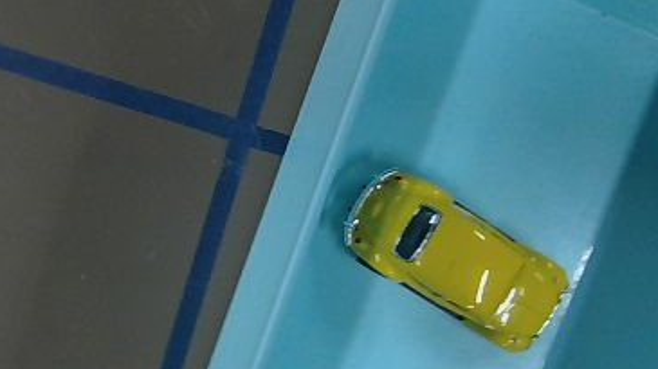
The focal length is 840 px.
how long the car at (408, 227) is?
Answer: 4.1 inches
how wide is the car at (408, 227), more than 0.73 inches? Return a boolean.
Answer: True
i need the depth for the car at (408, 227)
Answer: 14.2 inches
